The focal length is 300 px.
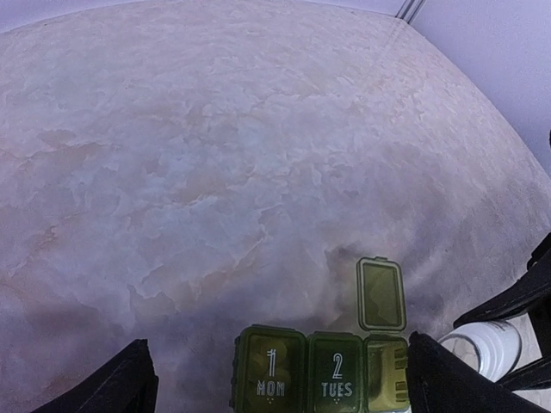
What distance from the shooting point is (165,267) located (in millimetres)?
144

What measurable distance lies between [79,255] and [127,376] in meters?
0.083

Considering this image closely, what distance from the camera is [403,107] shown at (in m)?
0.305

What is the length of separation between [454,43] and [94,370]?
801mm

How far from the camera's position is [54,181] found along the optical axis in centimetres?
14.4

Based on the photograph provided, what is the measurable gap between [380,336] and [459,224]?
15.3cm

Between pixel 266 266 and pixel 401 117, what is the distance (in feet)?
0.741

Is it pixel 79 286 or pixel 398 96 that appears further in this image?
pixel 398 96

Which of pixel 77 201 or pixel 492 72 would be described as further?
pixel 492 72

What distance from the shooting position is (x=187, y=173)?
0.176 m

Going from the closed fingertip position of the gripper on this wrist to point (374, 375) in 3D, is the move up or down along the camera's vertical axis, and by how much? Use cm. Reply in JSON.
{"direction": "down", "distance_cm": 2.8}

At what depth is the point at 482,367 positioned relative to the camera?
89mm

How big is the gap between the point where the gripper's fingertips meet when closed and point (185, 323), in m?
0.058

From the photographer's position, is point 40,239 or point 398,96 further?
point 398,96

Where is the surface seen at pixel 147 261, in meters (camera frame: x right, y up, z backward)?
(-0.065, -0.028, -0.142)

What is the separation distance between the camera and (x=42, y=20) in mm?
215

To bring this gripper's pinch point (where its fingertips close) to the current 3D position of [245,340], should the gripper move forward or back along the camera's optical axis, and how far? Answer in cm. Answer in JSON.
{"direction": "forward", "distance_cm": 2.0}

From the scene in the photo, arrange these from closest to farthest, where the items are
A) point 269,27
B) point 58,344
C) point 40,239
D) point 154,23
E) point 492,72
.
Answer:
point 58,344 → point 40,239 → point 154,23 → point 269,27 → point 492,72

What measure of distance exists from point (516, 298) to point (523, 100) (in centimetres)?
60.3

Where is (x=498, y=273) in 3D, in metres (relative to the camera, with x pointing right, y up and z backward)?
(0.202, -0.060, -0.220)

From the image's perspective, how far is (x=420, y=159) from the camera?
261mm

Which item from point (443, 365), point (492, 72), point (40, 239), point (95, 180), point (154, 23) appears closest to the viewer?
point (443, 365)

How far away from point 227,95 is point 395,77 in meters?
0.237

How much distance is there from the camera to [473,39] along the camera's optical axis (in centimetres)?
50.5

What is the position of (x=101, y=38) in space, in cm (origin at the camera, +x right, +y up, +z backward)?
(-16.4, 15.8, -22.1)

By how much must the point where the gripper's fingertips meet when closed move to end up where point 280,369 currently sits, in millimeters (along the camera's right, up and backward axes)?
(0, -15, -17)

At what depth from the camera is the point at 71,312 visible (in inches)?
4.55
